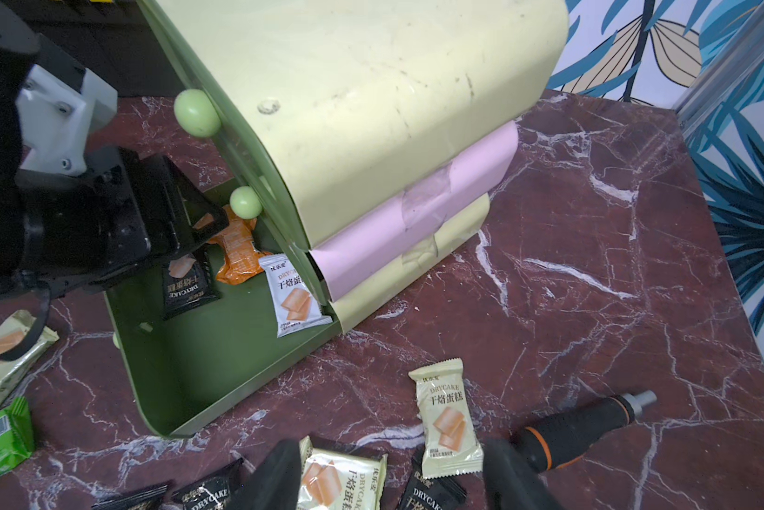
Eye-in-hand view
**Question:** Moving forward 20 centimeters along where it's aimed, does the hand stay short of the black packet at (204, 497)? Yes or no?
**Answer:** no

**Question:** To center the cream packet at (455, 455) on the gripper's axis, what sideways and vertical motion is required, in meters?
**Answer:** right 0.053 meters, then down 0.158 meters

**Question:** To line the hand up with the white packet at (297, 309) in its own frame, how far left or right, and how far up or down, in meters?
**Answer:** left 0.096 meters, then down 0.081 meters

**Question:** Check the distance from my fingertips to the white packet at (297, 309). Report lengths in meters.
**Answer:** 0.239 meters

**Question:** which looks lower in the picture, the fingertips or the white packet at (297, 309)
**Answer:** the fingertips

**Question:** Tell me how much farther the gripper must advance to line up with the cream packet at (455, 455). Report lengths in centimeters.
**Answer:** 11.2 centimeters

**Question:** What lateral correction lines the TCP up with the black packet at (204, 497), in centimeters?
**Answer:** left 14.9 centimeters

